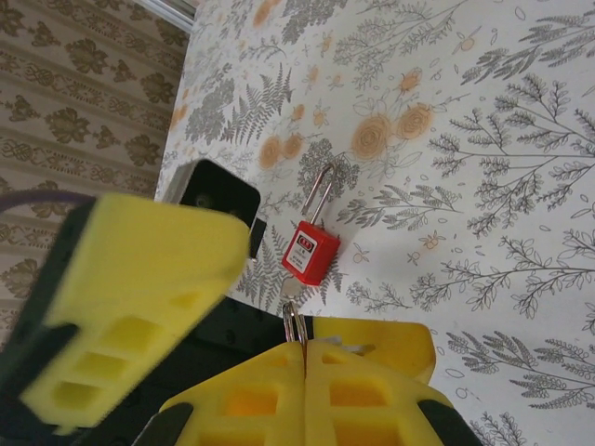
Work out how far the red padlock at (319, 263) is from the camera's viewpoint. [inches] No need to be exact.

12

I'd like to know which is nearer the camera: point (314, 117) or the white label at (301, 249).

white label at (301, 249)

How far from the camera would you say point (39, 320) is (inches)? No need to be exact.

3

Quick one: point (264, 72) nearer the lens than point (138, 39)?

yes

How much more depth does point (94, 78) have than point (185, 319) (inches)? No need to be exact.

24

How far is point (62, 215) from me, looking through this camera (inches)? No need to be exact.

26

